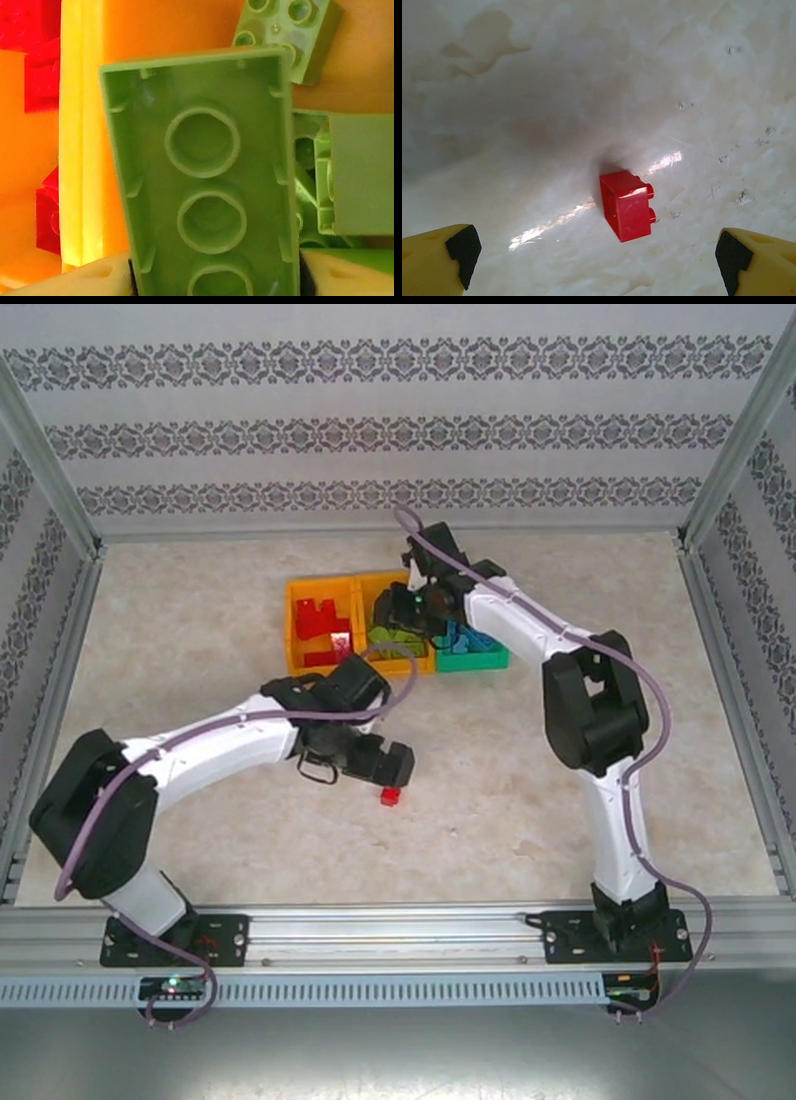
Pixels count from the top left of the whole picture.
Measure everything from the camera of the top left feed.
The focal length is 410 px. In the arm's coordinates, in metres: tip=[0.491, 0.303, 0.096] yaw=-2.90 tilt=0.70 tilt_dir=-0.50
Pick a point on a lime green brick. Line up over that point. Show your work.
Lime green brick: at (209, 196)
Where the gripper would land: (223, 272)
Gap right in the image ≈ 0.004 m
Gap up in the image ≈ 0.020 m
Image right, in the arm's axes = (cos(yaw), sin(yaw)) = (cos(-2.90), sin(-2.90)) = (-0.971, -0.239)
Image up, in the arm's axes = (-sin(yaw), cos(yaw)) = (0.239, -0.971)
Move = gap right × image right + gap up × image up = 0.004 × (-0.971, -0.239) + 0.020 × (0.239, -0.971) = (0.001, -0.020) m
Target = tip + move = (0.491, 0.303) + (0.001, -0.020) = (0.492, 0.283) m
Distance to move = √(0.001² + (-0.020)²) = 0.02002 m
Lined up before moving (within 0.02 m)? 0.02002 ≥ 0.02, so no
